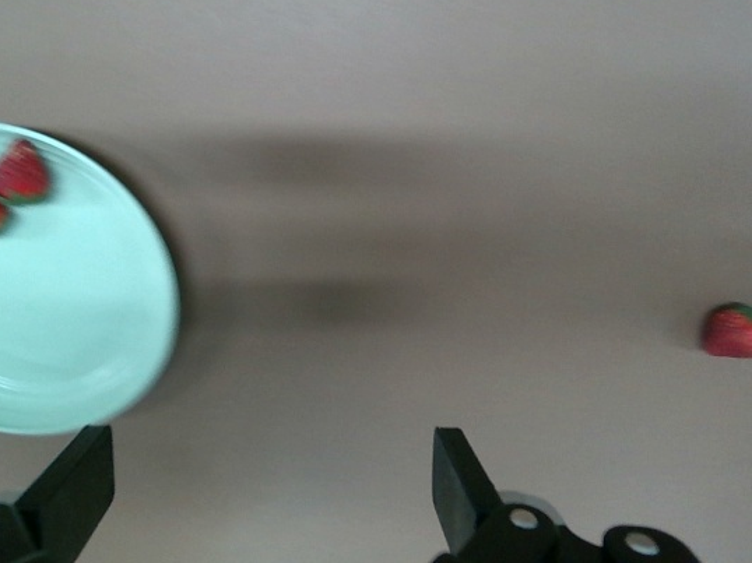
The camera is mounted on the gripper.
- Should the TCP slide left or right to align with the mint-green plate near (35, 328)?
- Confirmed: left.
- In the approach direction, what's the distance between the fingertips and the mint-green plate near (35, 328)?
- Approximately 18.1 centimetres.
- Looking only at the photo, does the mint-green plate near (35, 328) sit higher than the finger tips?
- Yes.
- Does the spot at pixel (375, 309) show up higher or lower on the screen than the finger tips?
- In the shot, the spot at pixel (375, 309) appears higher than the finger tips.
